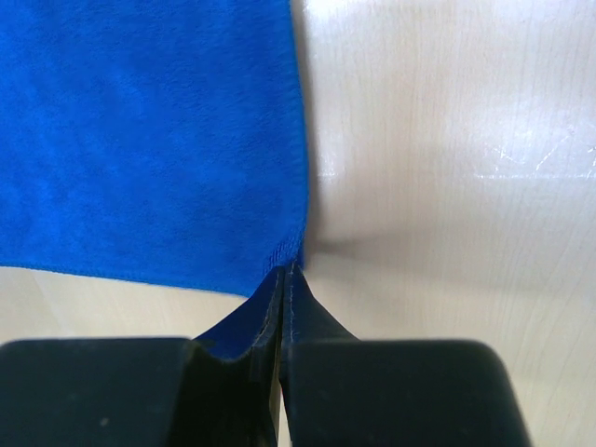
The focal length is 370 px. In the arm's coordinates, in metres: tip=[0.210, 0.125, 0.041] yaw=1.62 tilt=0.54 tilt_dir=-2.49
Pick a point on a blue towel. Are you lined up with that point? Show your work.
Blue towel: pixel (154, 153)
Where the gripper would land: (299, 255)
Error right in the picture ≈ -0.067 m
Error up in the picture ≈ 0.041 m
Picture right, in the arm's axes = (cos(yaw), sin(yaw)) = (cos(1.62), sin(1.62)) = (-0.049, 0.999)
Picture up, in the arm's axes = (-sin(yaw), cos(yaw)) = (-0.999, -0.049)
Move = error right × picture right + error up × picture up = -0.067 × (-0.049, 0.999) + 0.041 × (-0.999, -0.049) = (-0.038, -0.069) m
New position = tip + move = (0.210, 0.125) + (-0.038, -0.069) = (0.172, 0.056) m
Length of the move = √((-0.038)² + (-0.069)²) = 0.079 m
Lined up (within 0.02 m)? 0.079 ≥ 0.02, so no
